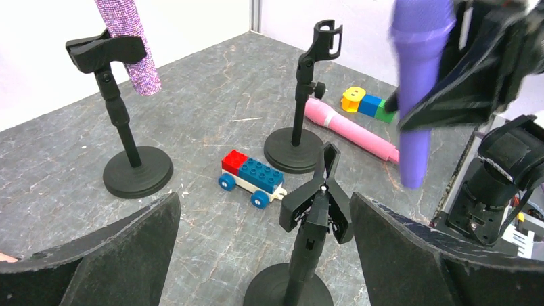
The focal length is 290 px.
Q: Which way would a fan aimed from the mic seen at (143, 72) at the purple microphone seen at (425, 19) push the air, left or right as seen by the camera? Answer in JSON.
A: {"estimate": "right"}
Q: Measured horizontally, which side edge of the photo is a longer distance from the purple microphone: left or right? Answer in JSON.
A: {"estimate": "left"}
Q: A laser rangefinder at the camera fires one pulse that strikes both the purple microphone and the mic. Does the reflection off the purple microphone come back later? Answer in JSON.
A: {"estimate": "no"}
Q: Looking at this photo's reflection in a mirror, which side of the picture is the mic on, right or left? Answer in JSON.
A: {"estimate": "right"}
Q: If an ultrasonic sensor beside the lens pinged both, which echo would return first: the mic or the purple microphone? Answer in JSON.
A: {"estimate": "the purple microphone"}
